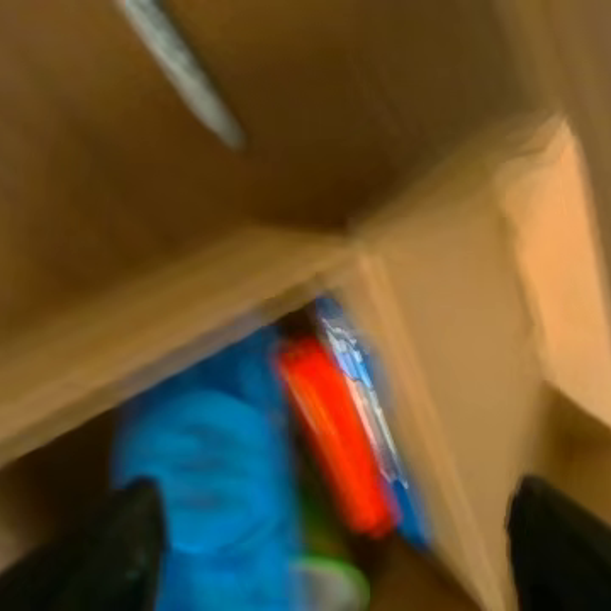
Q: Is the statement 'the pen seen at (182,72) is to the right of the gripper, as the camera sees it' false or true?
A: false
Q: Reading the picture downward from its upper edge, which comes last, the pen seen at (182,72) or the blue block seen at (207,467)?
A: the blue block
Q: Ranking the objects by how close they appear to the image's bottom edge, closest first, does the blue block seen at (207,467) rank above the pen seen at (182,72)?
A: yes
